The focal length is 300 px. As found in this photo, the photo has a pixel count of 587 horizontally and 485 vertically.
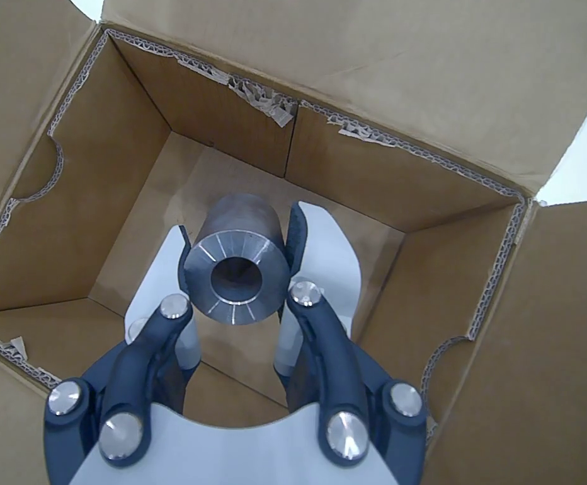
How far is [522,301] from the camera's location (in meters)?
0.170

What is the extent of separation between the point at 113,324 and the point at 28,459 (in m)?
0.152

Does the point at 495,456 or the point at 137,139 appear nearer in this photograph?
the point at 495,456

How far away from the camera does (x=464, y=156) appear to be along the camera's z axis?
7.38 inches

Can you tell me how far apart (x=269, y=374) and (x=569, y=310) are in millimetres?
253

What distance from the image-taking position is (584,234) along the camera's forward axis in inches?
5.99

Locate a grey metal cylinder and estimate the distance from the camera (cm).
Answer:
(235, 267), 11.1 cm

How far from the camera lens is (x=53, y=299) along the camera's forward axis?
0.258 m

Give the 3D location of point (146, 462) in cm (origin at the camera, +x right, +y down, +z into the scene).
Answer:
(-2.7, 4.1, 5.6)

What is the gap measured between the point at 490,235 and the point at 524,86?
0.088 meters

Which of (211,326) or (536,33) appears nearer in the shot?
(536,33)

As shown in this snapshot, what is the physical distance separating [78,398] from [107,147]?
23.9cm

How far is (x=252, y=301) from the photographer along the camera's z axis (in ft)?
0.342

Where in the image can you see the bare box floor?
[152,260]

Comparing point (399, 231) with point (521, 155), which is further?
point (399, 231)

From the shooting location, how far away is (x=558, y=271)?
6.22 inches

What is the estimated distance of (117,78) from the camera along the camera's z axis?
8.45 inches

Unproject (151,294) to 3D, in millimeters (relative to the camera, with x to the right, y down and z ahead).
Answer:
(-44, 17, 92)

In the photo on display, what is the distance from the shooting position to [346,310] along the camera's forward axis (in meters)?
0.094
